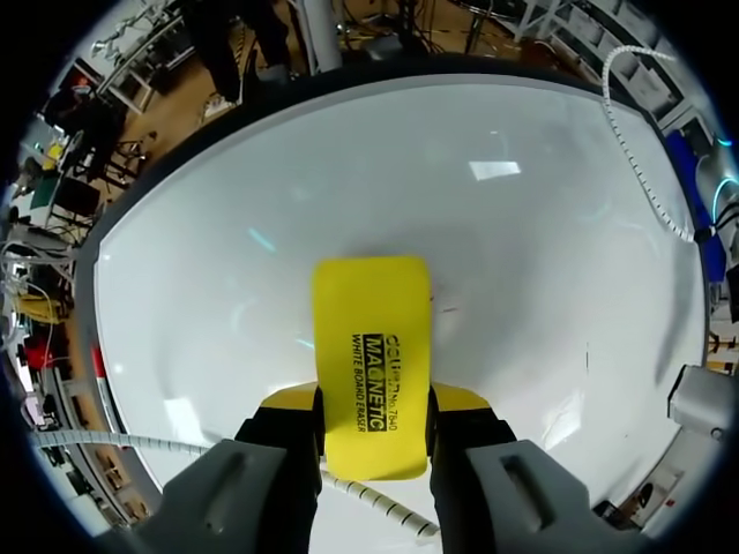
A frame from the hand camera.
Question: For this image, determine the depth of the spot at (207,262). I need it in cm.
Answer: ~13.3 centimeters

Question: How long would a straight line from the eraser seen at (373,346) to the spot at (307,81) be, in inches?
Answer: ~8.1 inches

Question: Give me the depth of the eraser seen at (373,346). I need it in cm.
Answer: ~8.8 centimeters

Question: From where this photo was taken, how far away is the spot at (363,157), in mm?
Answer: ~133 millimeters

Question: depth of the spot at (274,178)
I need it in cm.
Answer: ~13.5 centimeters

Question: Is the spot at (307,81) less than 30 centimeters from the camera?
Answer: yes

